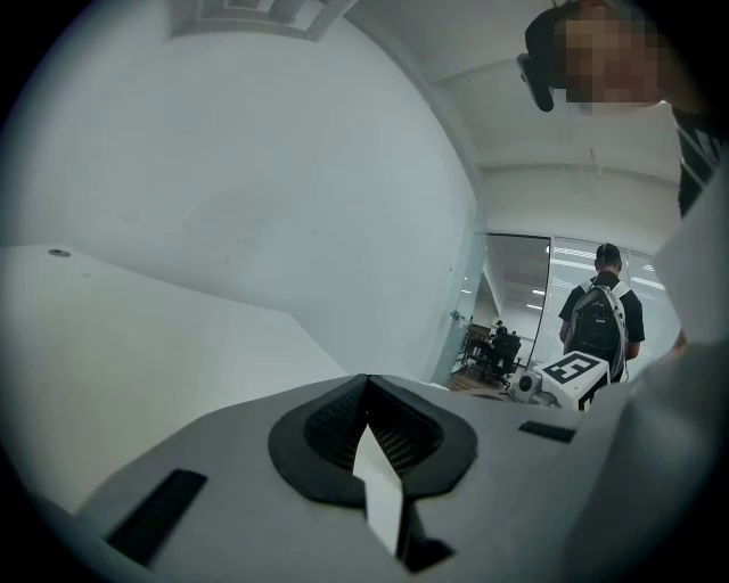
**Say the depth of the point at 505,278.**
Approximately 16ft.

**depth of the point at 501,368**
Approximately 9ft.

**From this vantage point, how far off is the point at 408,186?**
Approximately 3ft.

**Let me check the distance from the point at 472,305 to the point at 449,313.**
Approximately 2ft.

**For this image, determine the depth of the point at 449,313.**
Approximately 5ft.

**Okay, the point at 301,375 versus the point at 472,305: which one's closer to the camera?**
The point at 301,375.

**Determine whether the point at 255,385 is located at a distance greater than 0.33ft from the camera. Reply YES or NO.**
YES.

